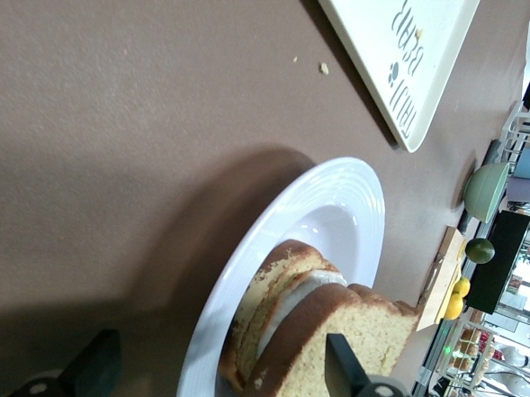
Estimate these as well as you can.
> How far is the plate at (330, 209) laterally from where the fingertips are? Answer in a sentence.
Taken left-right from the claw, the plate at (330, 209) is located 65 mm to the right.
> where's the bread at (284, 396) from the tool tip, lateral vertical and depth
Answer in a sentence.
The end effector reaches the bread at (284, 396) with its fingertips after moving 30 mm to the right, 27 mm down and 7 mm forward.
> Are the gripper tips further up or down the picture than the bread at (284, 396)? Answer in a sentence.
In the picture, the gripper tips appear further up.
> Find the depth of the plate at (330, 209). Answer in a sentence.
From the viewpoint of this photo, the plate at (330, 209) is 224 mm away.
